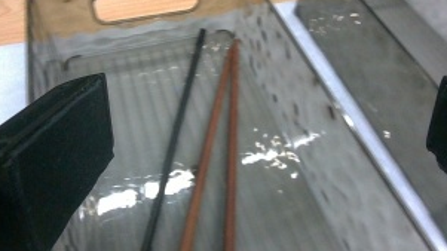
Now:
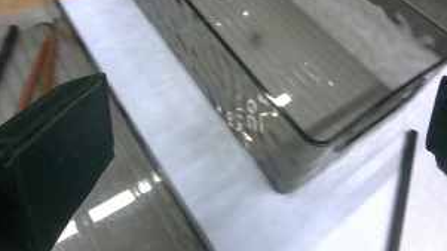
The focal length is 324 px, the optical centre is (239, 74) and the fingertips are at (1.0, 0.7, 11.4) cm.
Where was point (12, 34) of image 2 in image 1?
[201, 37]
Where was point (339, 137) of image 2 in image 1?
out of view
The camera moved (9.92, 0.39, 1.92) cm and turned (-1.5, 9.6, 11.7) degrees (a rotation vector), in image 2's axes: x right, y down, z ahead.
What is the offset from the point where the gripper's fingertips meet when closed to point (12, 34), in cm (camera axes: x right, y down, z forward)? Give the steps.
In image 1: (201, 37)
Lens distortion: small
With the camera's turn undone = (201, 37) rotated by (1.5, -9.6, -11.7) degrees = (136, 41)
Parallax in x = 136 - 12 = 124 px
Pixels from centre = 136 - 239 = -103 px
Depth = (focal length · move right - pixels from centre · move ahead) / parallax = (324 · 9.92 - (-103) · 1.92) / 124 = (3214.08 - (-197.76)) / 124 = 3411.84 / 124 = 27.5 cm
Right of the camera ≈ -19.5 cm
Down from the camera ≈ -3.4 cm
Offset = (right, down, depth) - fingertips = (-19.5, -3.4, 27.5) - (1.0, 0.7, 11.4) = (-20.5, -4.1, 16.1) cm
Would closing now pinch that exact spot? no
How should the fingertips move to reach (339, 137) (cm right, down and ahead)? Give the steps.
In image 1: out of view, so can't triangulate
Estimated depth ≈ 16.6 cm
Right of the camera = (x - centre x) · depth / focal length = (339 - 239) · 16.6 / 324 = 5.1 cm
Down from the camera = (y - centre y) · depth / focal length = (137 - 74) · 16.6 / 324 = 3.2 cm
Offset = (right, down, depth) - fingertips = (5.1, 3.2, 16.6) - (1.0, 0.7, 11.4) = (4.1, 2.5, 5.2) cm
Would closing now pinch that exact spot? no
